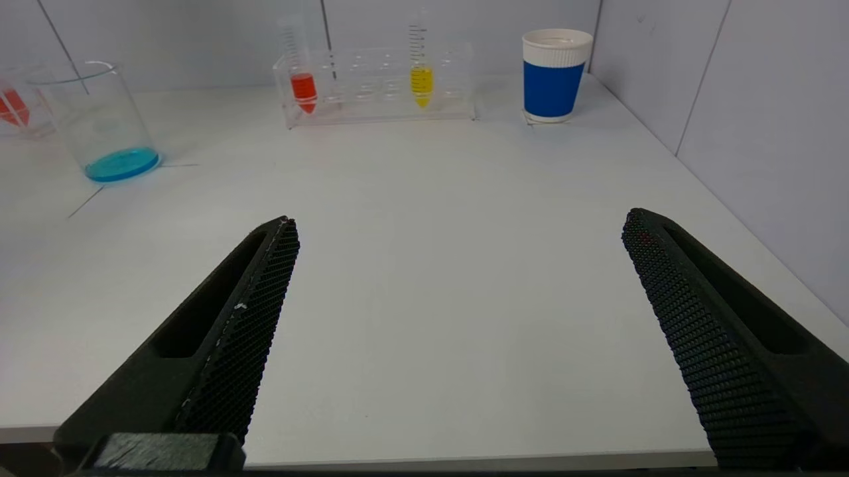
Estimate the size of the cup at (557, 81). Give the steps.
Physical size: about 11.0 cm
Edges: (557, 28), (557, 122)
Size in pixels = 122 - 28 = 94 px
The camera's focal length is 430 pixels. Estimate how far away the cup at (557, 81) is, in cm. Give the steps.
Distance from the camera = focal length * physical size / size in pixels = 430 * 11.0 / 94 = 50.3 cm
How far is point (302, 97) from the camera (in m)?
0.527
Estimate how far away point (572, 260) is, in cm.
32.3
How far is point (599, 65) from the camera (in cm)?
63.4
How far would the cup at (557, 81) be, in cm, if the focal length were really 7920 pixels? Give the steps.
Distance from the camera = focal length * physical size / size in pixels = 7920 * 11.0 / 94 = 926.8 cm
